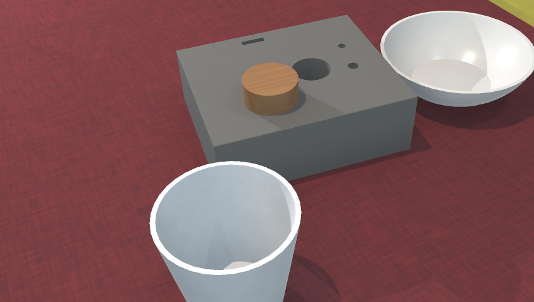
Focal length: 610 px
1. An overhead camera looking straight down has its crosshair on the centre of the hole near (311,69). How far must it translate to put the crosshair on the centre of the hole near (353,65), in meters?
0.033
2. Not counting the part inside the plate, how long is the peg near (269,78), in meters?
0.018
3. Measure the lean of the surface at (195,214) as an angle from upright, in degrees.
9
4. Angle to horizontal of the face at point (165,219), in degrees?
81
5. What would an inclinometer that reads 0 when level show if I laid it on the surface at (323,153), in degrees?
90
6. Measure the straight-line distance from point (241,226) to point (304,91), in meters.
0.126
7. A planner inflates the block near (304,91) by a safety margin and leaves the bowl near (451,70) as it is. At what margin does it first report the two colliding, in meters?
0.009
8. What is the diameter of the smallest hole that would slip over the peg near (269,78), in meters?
0.041
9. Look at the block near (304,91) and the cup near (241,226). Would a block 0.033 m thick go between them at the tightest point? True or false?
True.
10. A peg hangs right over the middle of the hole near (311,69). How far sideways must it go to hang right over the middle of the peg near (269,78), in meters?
0.048
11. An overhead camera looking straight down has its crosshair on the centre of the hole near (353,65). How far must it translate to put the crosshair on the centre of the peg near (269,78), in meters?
0.076
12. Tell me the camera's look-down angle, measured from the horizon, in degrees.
42
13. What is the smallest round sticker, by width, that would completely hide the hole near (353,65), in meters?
0.008
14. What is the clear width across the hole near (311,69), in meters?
0.031
